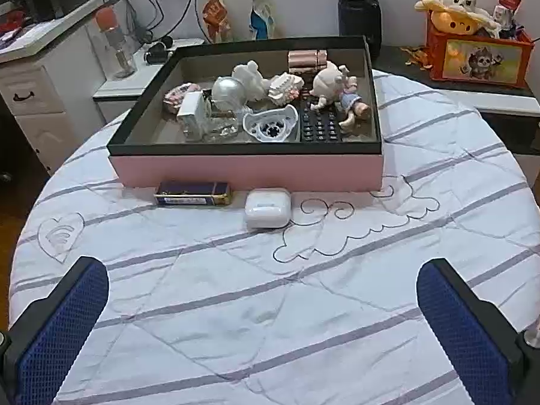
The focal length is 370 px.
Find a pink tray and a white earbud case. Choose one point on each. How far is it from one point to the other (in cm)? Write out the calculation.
Pink tray: pixel (243, 173), depth ≈ 35.9 cm
White earbud case: pixel (267, 208), depth ≈ 33.2 cm
Gap across the image ≈ 3.8 cm
Depth gap = 35.9 − 33.2 = 2.7 cm
Straight-line distance = √(gap across the image² + depth gap²) = √(3.8² + 2.7²) = 4.7 cm
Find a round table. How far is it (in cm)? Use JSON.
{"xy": [267, 316], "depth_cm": 26.7}
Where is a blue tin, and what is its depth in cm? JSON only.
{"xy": [194, 194], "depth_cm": 36.5}
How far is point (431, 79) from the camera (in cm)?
103.3
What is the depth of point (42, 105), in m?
1.083
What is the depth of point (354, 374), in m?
0.219
